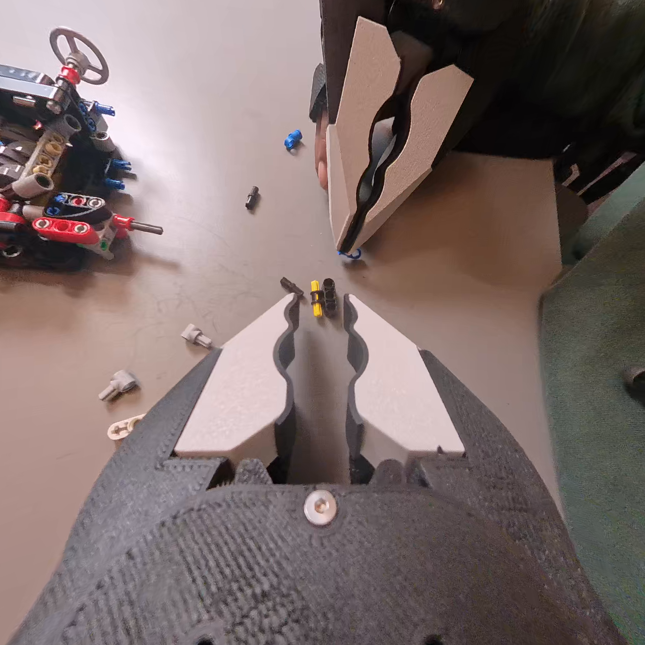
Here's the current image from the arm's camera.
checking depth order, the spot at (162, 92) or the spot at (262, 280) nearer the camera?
spot at (262, 280)
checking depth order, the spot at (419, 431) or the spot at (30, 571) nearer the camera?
spot at (419, 431)
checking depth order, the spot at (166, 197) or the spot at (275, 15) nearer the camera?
spot at (166, 197)
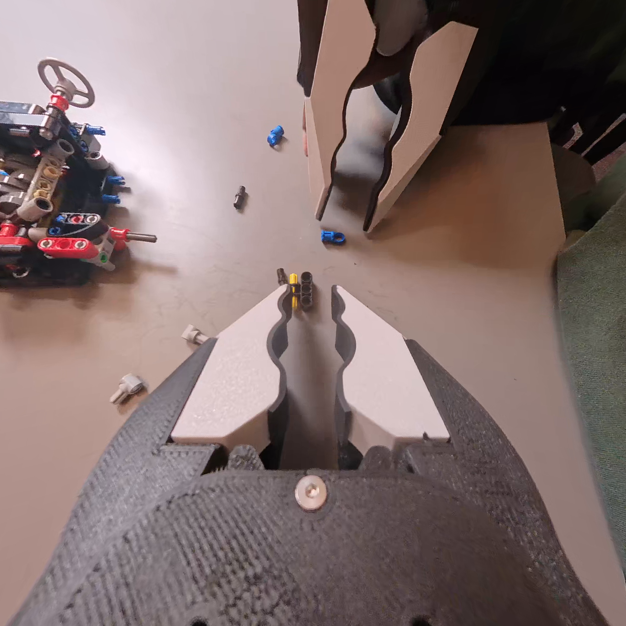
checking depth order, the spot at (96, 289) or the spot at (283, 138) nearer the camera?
spot at (96, 289)
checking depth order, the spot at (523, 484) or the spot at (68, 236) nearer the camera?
spot at (523, 484)
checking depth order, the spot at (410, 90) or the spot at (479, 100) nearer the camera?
spot at (410, 90)
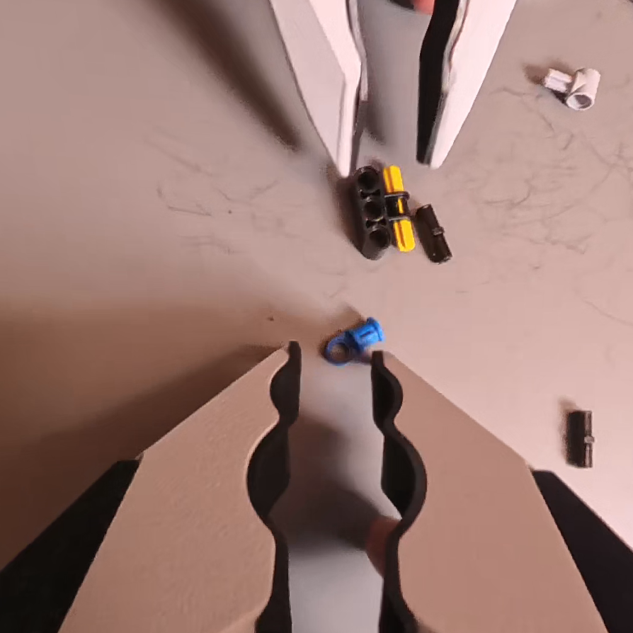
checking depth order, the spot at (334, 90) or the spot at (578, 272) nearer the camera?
spot at (334, 90)
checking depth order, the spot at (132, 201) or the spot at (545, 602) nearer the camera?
spot at (545, 602)
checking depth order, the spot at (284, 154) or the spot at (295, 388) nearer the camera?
spot at (295, 388)
